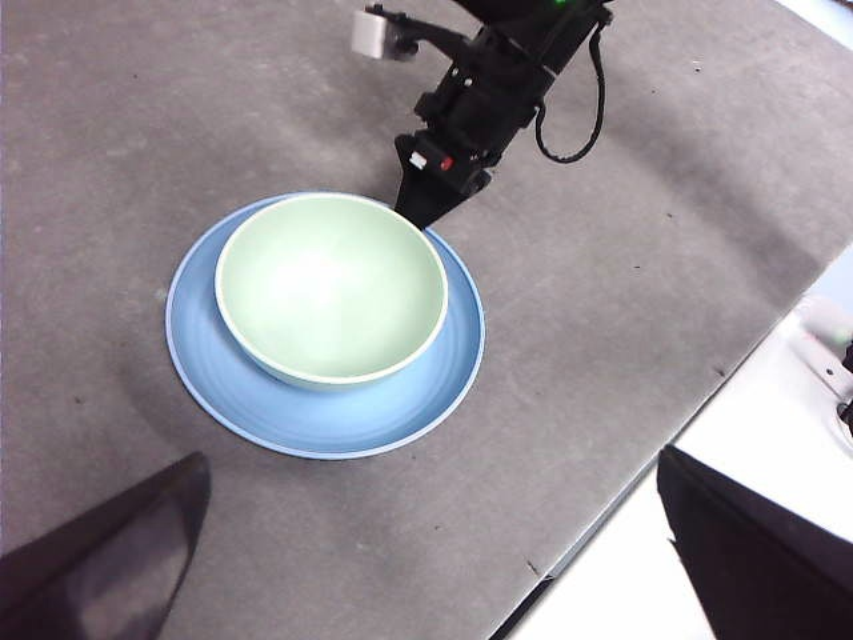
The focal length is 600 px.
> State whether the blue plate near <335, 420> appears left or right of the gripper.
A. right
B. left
B
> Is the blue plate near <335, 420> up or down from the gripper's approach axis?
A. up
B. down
B
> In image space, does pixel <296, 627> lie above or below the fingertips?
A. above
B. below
B
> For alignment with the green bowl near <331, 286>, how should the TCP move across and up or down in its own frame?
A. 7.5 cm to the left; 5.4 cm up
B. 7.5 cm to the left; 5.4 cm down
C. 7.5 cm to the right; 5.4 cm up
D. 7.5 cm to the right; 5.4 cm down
B
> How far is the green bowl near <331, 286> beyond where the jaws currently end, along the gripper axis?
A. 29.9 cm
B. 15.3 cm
A
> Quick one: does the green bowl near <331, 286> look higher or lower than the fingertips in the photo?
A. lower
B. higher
B
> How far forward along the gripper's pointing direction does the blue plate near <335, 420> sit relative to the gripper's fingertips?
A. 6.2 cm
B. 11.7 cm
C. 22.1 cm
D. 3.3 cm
C
